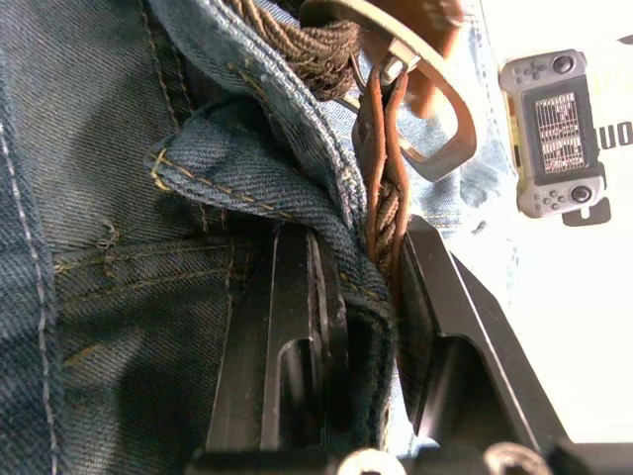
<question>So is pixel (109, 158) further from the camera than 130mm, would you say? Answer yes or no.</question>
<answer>No</answer>
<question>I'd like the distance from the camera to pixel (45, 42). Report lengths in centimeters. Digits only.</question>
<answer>7.7</answer>
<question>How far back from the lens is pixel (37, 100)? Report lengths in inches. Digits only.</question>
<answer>2.9</answer>
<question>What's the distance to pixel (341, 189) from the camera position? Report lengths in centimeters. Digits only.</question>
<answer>7.3</answer>
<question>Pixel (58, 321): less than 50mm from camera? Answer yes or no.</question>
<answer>No</answer>
